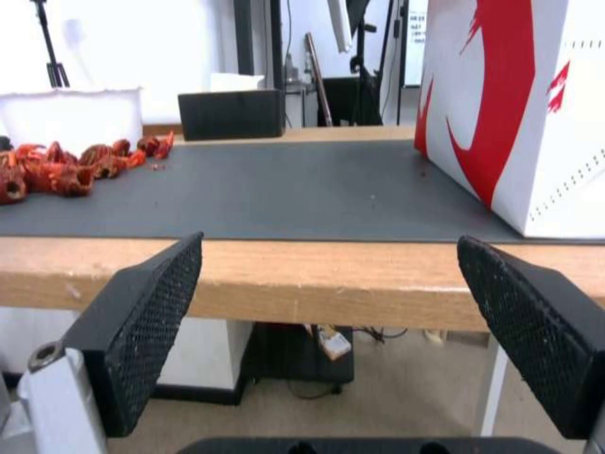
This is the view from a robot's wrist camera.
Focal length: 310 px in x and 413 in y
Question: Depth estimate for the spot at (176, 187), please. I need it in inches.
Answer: 14.7 in

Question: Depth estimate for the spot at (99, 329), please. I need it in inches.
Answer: 2.9 in

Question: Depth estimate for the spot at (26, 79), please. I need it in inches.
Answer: 34.6 in

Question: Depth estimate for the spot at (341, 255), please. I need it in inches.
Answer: 8.3 in

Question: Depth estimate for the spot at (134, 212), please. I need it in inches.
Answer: 11.8 in

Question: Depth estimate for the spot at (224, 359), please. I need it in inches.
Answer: 42.3 in

